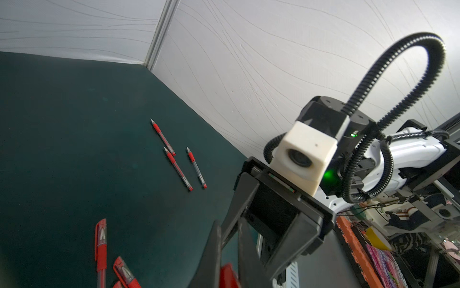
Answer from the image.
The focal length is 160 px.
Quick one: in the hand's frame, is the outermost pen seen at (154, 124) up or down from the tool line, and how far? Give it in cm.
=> down 8.9
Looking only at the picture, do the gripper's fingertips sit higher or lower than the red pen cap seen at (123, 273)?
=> higher
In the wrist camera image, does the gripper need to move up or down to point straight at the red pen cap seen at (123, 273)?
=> down
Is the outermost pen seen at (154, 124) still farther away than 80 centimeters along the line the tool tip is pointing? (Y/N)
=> N
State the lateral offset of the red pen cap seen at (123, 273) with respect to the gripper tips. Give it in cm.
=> left 14.3
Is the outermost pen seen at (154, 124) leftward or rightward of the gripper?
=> left
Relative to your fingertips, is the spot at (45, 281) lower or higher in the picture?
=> lower
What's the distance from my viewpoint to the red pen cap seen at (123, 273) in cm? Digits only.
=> 22.1
